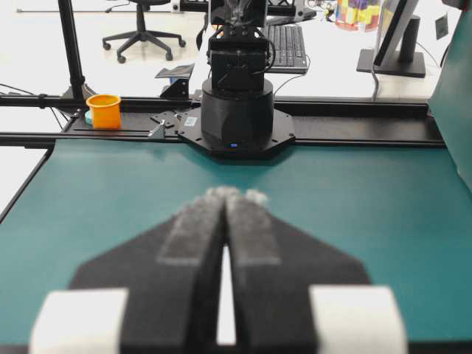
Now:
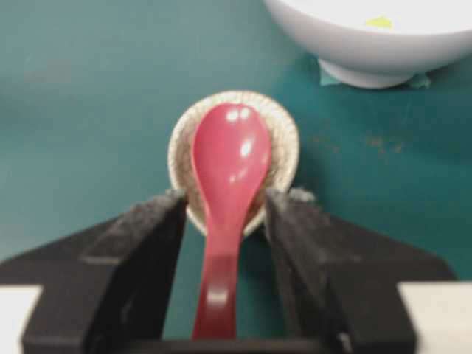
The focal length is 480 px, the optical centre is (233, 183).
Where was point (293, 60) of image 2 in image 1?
out of view
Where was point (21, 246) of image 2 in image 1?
out of view
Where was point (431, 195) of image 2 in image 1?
out of view
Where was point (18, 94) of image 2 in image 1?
out of view
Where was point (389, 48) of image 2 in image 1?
out of view
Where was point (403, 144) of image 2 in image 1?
out of view
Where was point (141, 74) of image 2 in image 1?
out of view
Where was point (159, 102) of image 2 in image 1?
out of view
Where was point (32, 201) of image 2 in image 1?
out of view
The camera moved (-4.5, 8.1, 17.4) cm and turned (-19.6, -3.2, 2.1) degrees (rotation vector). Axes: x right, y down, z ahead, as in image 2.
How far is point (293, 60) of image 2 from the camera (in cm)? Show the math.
Same point in image 1: out of view, so can't triangulate
Depth by eye ~ 30.9 cm
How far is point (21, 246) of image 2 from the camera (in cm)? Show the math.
Same point in image 1: out of view, so can't triangulate
Depth by eye ~ 23.6 cm
